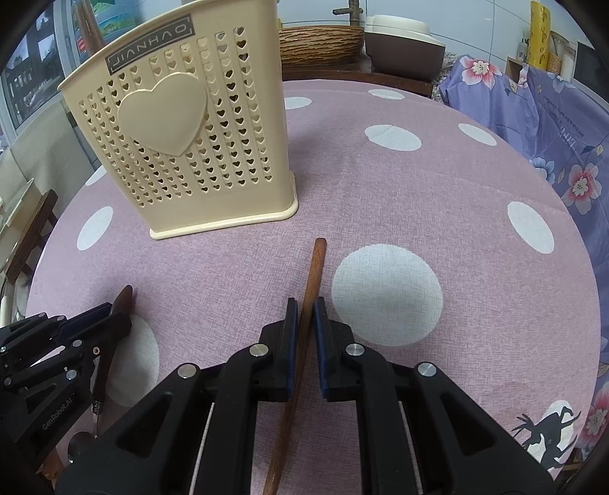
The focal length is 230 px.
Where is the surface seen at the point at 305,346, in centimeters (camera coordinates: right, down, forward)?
(0.0, 5.4, 11.7)

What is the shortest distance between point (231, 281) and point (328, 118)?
0.251m

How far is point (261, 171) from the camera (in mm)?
140

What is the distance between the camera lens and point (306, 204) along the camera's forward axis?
182 mm

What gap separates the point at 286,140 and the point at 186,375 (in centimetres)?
13.0

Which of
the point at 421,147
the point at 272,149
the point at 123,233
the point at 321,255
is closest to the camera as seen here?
the point at 272,149

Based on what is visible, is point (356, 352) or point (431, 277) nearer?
point (356, 352)

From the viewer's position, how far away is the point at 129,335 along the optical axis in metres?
0.122

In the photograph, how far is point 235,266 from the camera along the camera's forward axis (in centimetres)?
15.2

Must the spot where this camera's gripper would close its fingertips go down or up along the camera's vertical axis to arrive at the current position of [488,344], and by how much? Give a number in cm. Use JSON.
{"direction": "down", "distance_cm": 2.5}

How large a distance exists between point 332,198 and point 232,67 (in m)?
0.125

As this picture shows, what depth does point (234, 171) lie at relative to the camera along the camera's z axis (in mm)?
137

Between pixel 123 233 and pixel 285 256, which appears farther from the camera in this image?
pixel 123 233

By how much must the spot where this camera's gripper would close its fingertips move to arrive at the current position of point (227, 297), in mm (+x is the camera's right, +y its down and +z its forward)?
(-49, -4, 8)

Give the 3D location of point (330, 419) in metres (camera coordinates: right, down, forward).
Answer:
(0.013, 0.086, 0.092)

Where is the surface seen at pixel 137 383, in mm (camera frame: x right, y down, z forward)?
(-108, 89, 102)

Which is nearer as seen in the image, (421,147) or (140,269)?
(140,269)

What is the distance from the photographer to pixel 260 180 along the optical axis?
146 millimetres

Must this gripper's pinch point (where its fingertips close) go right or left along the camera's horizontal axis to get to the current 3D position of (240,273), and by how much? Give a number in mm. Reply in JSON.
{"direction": "left", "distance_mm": 43}

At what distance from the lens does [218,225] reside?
170 mm

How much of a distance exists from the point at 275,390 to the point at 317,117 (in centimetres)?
31.8

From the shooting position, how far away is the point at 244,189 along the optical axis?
0.492ft

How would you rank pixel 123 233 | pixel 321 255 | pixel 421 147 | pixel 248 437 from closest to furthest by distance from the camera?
1. pixel 248 437
2. pixel 321 255
3. pixel 123 233
4. pixel 421 147

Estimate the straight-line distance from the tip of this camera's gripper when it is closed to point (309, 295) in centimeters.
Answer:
0.9

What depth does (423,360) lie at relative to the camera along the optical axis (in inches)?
4.15

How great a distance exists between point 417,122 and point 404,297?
274mm

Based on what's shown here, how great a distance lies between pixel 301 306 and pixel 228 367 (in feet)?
0.226
